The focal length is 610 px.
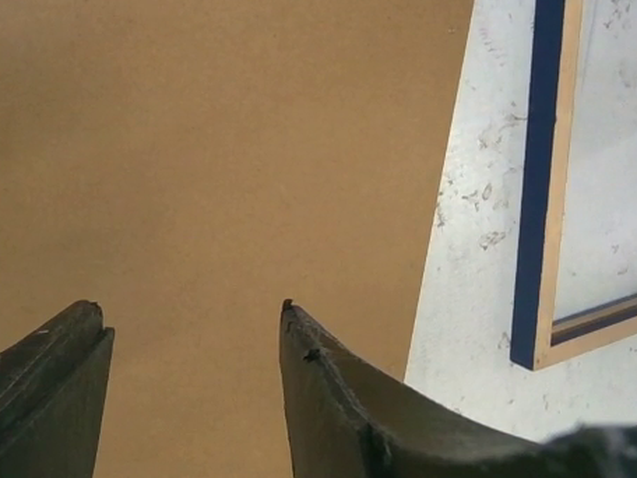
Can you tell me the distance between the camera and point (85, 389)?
11.7 centimetres

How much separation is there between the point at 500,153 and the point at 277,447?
225 millimetres

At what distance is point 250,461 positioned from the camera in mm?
343

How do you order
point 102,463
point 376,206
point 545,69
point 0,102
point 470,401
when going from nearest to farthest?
point 0,102
point 102,463
point 376,206
point 545,69
point 470,401

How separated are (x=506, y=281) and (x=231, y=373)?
206mm

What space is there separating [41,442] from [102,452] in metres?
0.226

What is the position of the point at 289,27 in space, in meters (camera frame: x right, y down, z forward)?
(-0.015, -0.103, 0.296)

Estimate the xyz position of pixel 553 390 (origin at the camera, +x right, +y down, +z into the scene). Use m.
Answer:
(0.174, 0.115, 0.491)

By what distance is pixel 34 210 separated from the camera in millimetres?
247

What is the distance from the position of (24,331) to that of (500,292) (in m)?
0.307

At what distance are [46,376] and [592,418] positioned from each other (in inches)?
20.63

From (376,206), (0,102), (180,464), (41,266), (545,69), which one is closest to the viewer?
(0,102)

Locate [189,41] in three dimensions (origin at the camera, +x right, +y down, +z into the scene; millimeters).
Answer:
(-59, -90, 269)

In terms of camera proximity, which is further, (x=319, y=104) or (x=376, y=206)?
(x=376, y=206)

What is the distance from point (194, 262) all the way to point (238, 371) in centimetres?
6.9

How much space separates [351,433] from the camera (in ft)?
0.240

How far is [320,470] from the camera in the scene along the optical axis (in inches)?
3.47

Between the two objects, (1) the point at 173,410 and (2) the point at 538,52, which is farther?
(2) the point at 538,52

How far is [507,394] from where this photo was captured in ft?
1.515

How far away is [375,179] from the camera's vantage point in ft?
1.134

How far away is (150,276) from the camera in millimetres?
284

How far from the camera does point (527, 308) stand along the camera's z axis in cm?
43.2

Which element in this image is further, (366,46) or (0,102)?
(366,46)
